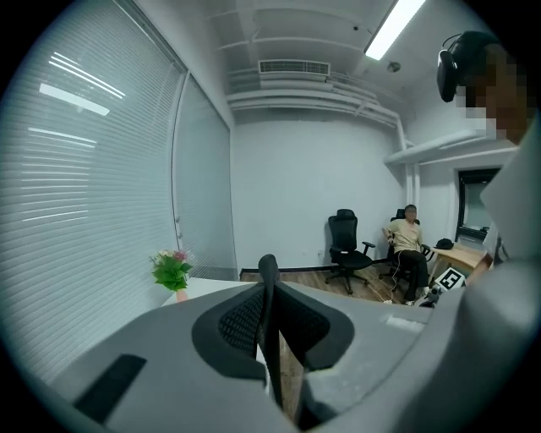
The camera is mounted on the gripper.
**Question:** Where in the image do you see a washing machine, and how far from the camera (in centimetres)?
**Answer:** not in this picture

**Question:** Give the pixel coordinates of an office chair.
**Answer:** (344, 241)

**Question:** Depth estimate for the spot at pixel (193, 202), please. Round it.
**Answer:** about 94 cm

